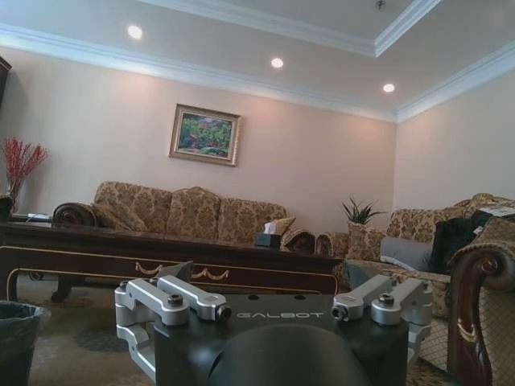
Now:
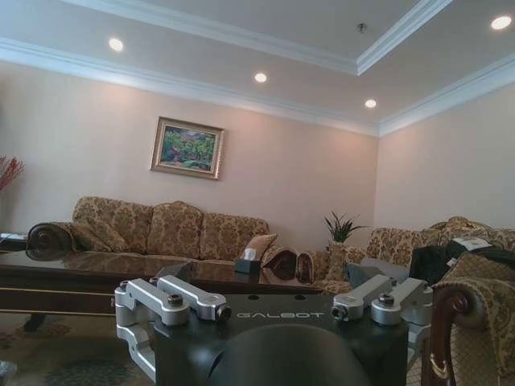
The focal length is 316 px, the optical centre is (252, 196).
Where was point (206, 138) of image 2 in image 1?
[223, 125]
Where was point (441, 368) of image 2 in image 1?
[469, 332]
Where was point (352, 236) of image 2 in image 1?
[370, 222]
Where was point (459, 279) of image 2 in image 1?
[487, 241]
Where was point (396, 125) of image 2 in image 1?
[415, 110]
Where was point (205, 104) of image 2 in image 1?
[222, 92]
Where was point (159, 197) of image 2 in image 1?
[177, 182]
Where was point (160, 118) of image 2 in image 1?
[178, 105]
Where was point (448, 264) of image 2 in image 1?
[475, 232]
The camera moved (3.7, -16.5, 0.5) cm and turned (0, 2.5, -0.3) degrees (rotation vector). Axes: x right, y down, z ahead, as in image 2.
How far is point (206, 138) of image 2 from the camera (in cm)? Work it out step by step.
In image 1: (223, 125)
Lens distortion: small
Without the rotation = (223, 125) rotated by (0, -2.5, 0.3) degrees = (209, 124)
Disparity in y = 124 - 138 = -14 px
Pixels from centre = 124 - 196 = -72 px
Depth = (focal length · move down - pixels from centre · move ahead) / disparity = (316 · (-16.5) - (-72) · 0.5) / (-14) = (-5214 - (-36)) / (-14) = -5178 / (-14) = 369.9 cm
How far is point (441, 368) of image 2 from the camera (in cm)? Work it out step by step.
In image 1: (469, 332)
Lens distortion: small
Without the rotation = (469, 332) rotated by (0, -2.5, 0.3) degrees = (449, 329)
Disparity in y = 329 - 368 = -39 px
Pixels from centre = 329 - 196 = 133 px
Depth = (focal length · move down - pixels from centre · move ahead) / disparity = (316 · (-16.5) - 133 · 0.5) / (-39) = (-5214 - 66.5) / (-39) = -5280.5 / (-39) = 135.4 cm
